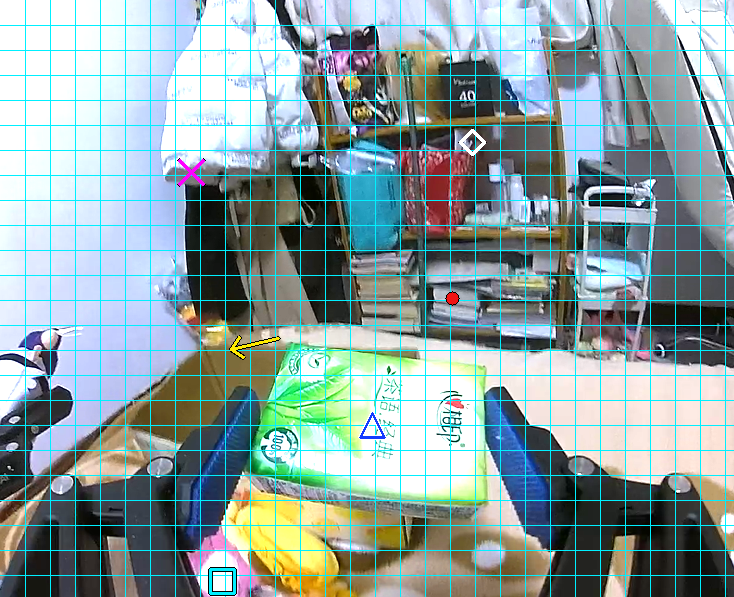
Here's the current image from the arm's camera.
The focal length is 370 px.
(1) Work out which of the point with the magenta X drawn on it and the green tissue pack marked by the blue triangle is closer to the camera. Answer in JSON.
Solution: {"estimate": "green tissue pack marked by the blue triangle"}
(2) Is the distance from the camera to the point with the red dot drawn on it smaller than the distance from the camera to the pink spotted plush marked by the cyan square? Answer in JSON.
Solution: {"estimate": false}
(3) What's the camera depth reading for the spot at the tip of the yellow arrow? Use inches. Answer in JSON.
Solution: {"estimate_in": 15.0}
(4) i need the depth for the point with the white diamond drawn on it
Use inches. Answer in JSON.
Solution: {"estimate_in": 38.0}
